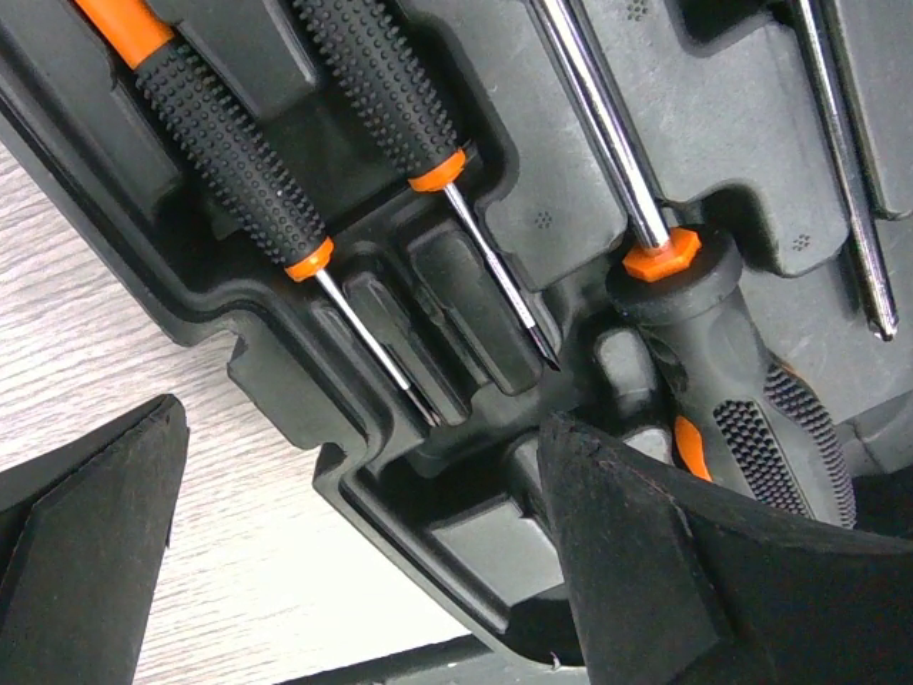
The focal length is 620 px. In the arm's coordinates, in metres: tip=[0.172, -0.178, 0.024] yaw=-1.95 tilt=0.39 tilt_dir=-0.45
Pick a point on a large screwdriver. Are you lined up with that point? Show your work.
Large screwdriver: pixel (211, 127)
Going straight down, the gripper lands at: (360, 419)
Error right in the image ≈ -0.025 m
Error up in the image ≈ 0.070 m
Image right, in the arm's axes = (cos(yaw), sin(yaw)) = (cos(-1.95), sin(-1.95)) = (-0.370, -0.929)
Image up, in the arm's axes = (-sin(yaw), cos(yaw)) = (0.929, -0.370)
Move = error right × image right + error up × image up = -0.025 × (-0.370, -0.929) + 0.070 × (0.929, -0.370) = (0.074, -0.003) m
Target = tip + move = (0.172, -0.178) + (0.074, -0.003) = (0.246, -0.181) m
Length of the move = √(0.074² + (-0.003)²) = 0.074 m
Lined up (within 0.02 m)? 0.074 ≥ 0.02, so no
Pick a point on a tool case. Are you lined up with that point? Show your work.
Tool case: pixel (434, 488)
Going straight down, the gripper lands at: (360, 419)
Error right in the image ≈ 0.019 m
Error up in the image ≈ -0.020 m
Image right, in the arm's axes = (cos(yaw), sin(yaw)) = (cos(-1.95), sin(-1.95)) = (-0.370, -0.929)
Image up, in the arm's axes = (-sin(yaw), cos(yaw)) = (0.929, -0.370)
Move = error right × image right + error up × image up = 0.019 × (-0.370, -0.929) + (-0.020) × (0.929, -0.370) = (-0.026, -0.010) m
Target = tip + move = (0.172, -0.178) + (-0.026, -0.010) = (0.146, -0.188) m
Length of the move = √((-0.026)² + (-0.010)²) = 0.028 m
Lined up (within 0.02 m)? 0.028 ≥ 0.02, so no
